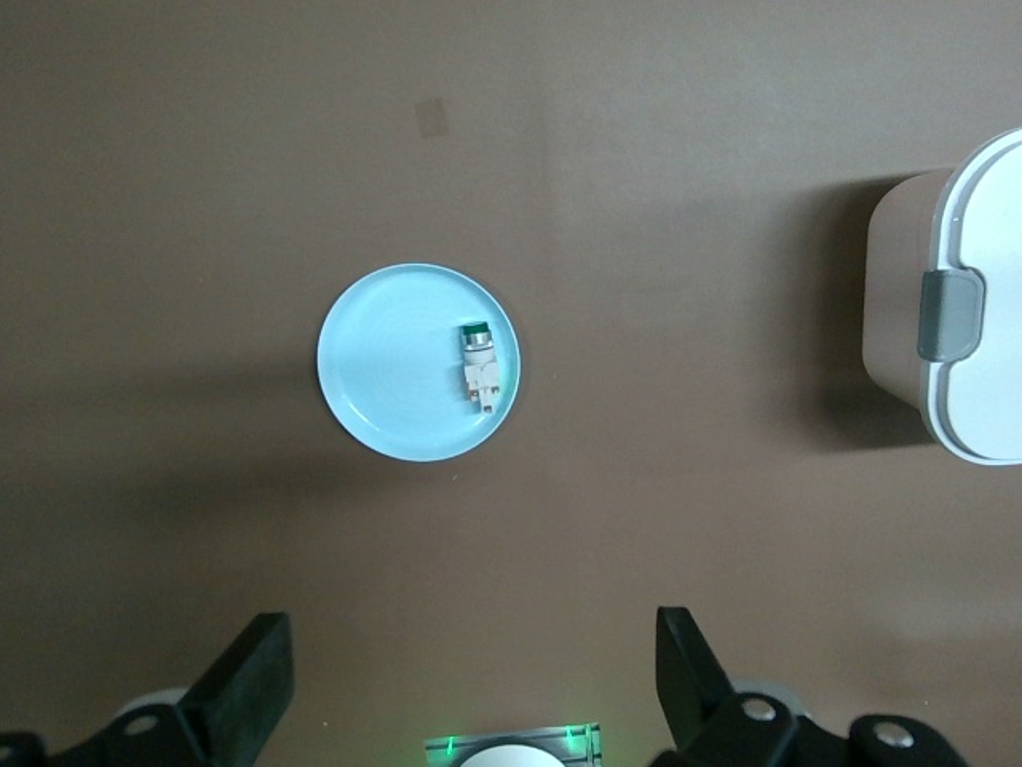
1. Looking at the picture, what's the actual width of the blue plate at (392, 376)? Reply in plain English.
The blue plate at (392, 376) is roughly 7.3 inches across.
